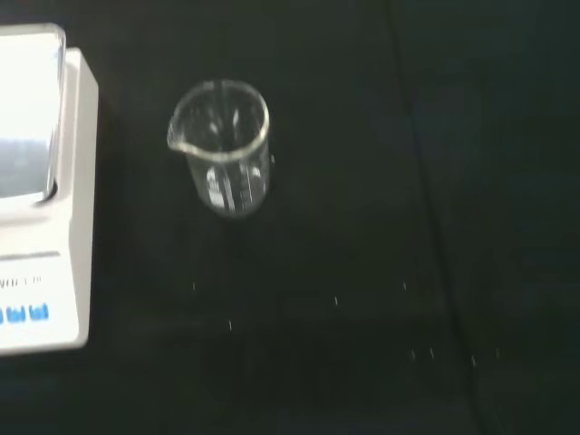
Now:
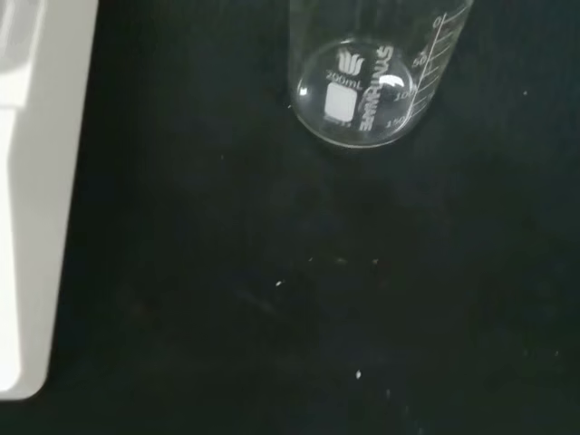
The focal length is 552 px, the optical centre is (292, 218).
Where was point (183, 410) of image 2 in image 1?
[151, 345]
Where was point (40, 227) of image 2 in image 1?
[81, 268]
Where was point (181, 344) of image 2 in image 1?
[149, 317]
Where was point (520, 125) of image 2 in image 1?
[317, 196]
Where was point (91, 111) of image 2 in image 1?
[98, 205]
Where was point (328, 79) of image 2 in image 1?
[209, 189]
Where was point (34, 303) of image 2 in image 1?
[81, 301]
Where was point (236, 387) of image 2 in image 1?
[175, 334]
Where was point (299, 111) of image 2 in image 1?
[203, 198]
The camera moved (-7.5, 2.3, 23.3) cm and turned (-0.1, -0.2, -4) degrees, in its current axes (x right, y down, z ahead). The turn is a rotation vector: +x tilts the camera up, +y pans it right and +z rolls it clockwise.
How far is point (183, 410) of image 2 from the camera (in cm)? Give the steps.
Same point in image 1: (151, 345)
Lens distortion: small
Corrected for the turn = (151, 345) rotated by (0.1, 0.2, 4) degrees = (145, 334)
Parallax in y = 334 - 410 = -76 px
Pixels from centre = 334 - 218 = 116 px
Depth = (focal length · move down - pixels from centre · move ahead) / parallax = (552 · 2.3 - 116 · 23.3) / (-76) = (1269.6 - 2702.8) / (-76) = -1433.2 / (-76) = 18.9 cm
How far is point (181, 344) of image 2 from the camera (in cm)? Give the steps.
Same point in image 1: (149, 317)
Lens distortion: small
Corrected for the turn = (149, 317) rotated by (0.1, 0.2, 4) degrees = (145, 306)
Parallax in y = 306 - 344 = -38 px
Pixels from centre = 306 - 218 = 88 px
Depth = (focal length · move down - pixels from centre · move ahead) / parallax = (552 · 2.3 - 88 · 23.3) / (-38) = (1269.6 - 2050.4) / (-38) = -780.8 / (-38) = 20.5 cm
